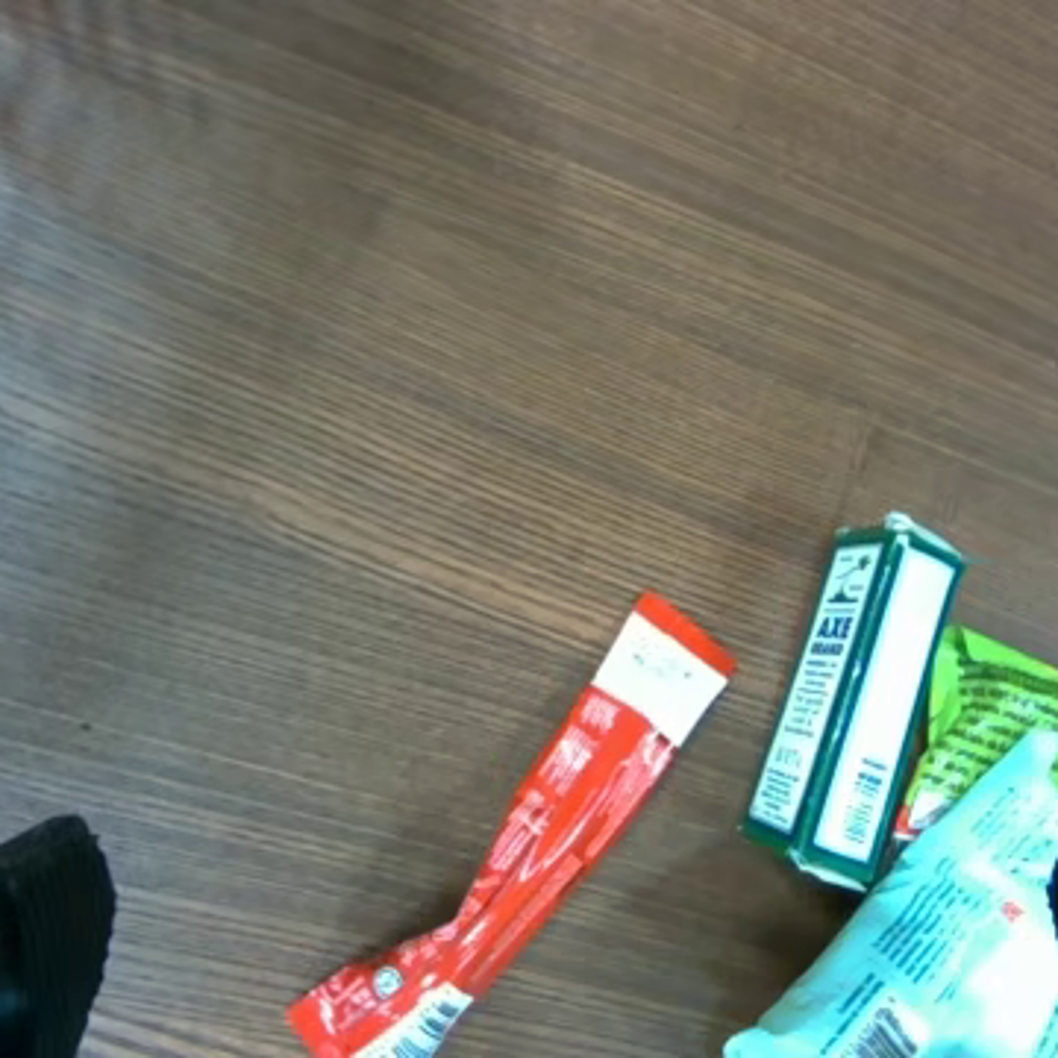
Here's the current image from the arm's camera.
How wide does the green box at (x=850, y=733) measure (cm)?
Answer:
That'd be about 3.7 cm.
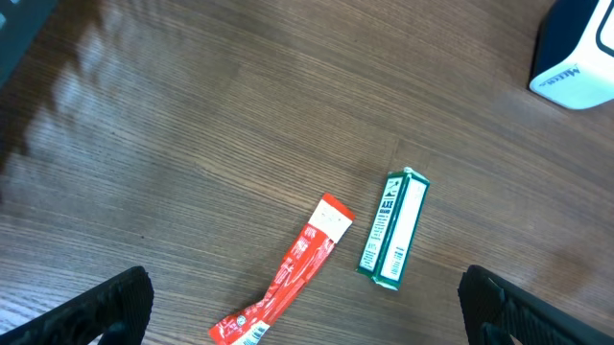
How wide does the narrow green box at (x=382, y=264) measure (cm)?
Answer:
That'd be about 3.7 cm.
